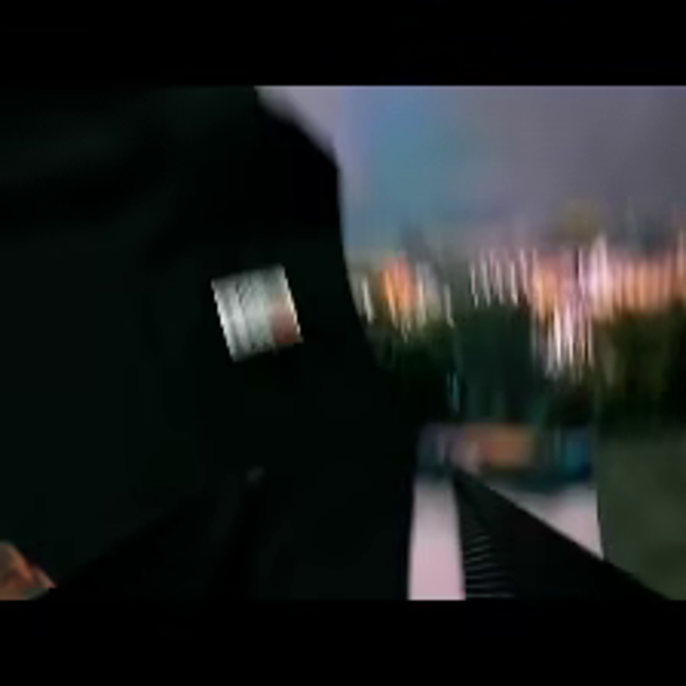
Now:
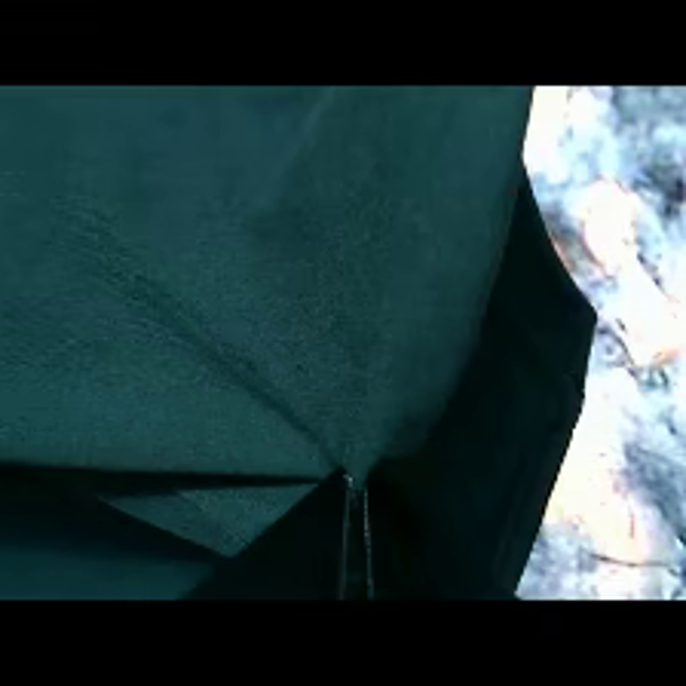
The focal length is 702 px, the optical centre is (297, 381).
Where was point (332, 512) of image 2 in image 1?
on the gripper
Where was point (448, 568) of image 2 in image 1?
on the gripper
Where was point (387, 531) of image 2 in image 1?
on the gripper
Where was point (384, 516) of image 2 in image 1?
on the gripper
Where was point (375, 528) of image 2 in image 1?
on the gripper
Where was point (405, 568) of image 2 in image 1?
on the gripper
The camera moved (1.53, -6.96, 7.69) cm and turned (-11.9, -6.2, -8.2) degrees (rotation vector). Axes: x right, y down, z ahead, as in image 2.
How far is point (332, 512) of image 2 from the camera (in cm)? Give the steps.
Same point in image 1: it moves with the camera, so can't triangulate
Depth ≈ 13.6 cm
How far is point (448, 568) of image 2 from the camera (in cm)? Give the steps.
Same point in image 1: it moves with the camera, so can't triangulate
Depth ≈ 11.3 cm
